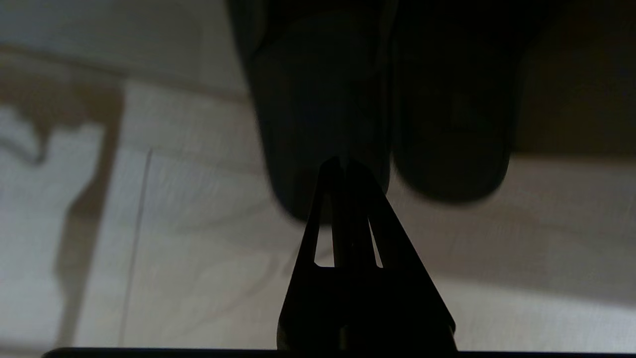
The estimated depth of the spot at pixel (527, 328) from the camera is 33.5 centimeters.
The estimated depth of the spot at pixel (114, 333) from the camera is 27.8 centimeters.
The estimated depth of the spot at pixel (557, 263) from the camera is 33.2 centimeters.
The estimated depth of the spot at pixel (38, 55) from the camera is 24.8 centimeters.
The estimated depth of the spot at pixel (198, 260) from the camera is 28.1 centimeters.
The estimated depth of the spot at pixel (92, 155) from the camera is 26.0 centimeters.
